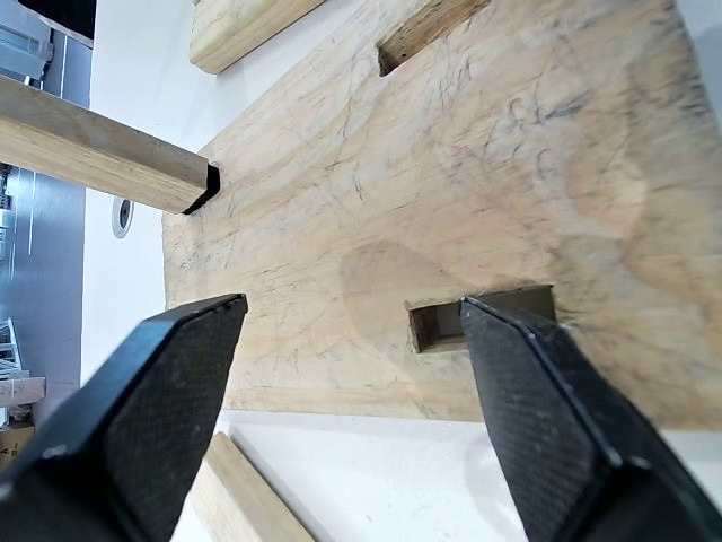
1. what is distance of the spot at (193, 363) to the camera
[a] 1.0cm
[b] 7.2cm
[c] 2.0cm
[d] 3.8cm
[b] 7.2cm
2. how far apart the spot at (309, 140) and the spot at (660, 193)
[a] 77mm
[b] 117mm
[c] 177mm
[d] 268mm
[b] 117mm
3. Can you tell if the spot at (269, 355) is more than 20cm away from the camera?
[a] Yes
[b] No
[b] No
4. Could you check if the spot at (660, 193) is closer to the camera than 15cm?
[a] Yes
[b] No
[a] Yes
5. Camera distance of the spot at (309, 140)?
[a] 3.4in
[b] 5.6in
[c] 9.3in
[b] 5.6in
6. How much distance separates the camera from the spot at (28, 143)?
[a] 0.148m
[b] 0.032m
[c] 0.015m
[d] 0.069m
[a] 0.148m
